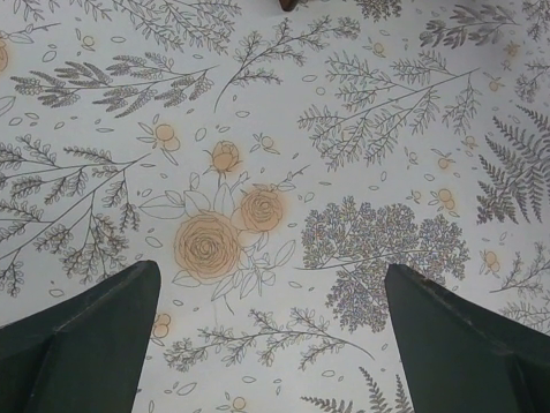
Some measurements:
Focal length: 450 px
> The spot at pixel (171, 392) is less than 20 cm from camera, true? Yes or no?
no
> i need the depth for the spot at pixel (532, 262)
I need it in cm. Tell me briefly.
The spot at pixel (532, 262) appears at a camera distance of 34.9 cm.
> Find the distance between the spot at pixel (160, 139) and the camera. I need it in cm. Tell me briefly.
The spot at pixel (160, 139) is at a depth of 26.8 cm.
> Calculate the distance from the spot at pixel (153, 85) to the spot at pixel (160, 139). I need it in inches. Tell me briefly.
distance from the spot at pixel (153, 85) to the spot at pixel (160, 139) is roughly 1.3 in
